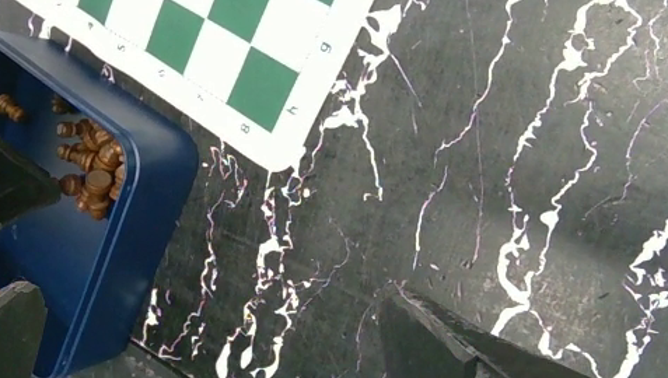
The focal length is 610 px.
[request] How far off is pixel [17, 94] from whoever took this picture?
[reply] 44.1 cm
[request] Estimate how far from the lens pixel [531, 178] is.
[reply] 29.1 cm
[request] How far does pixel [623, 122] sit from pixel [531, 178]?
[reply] 4.2 cm
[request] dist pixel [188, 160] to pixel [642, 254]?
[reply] 23.7 cm
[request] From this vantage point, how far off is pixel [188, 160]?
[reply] 36.2 cm
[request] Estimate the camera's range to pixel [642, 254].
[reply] 27.3 cm
